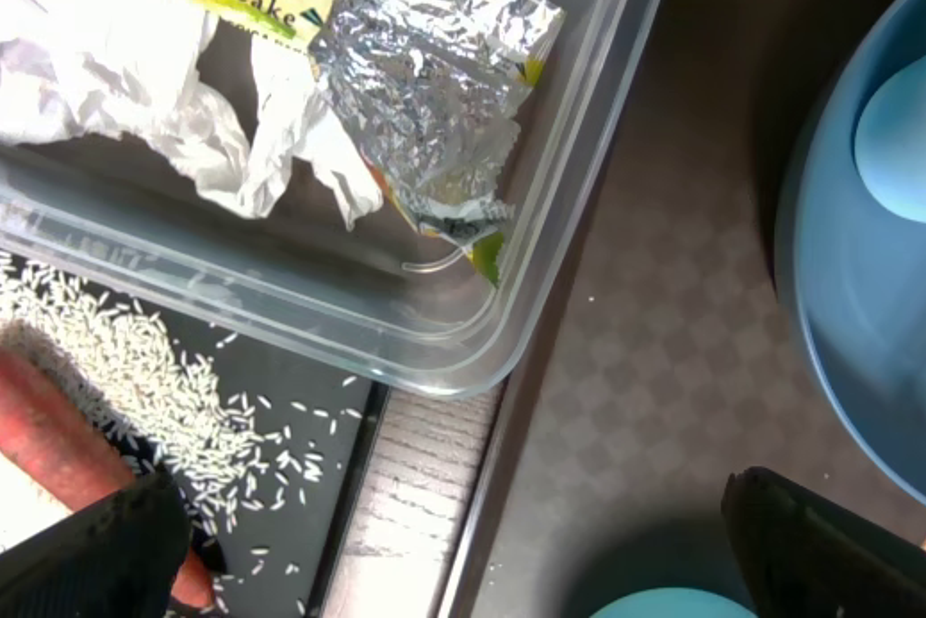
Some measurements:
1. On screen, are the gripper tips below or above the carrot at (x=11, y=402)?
below
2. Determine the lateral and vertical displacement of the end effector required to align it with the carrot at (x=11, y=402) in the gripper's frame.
16.3 centimeters left, 5.7 centimeters down
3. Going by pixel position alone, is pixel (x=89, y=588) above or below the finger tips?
below
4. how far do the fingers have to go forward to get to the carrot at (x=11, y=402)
10.3 centimeters
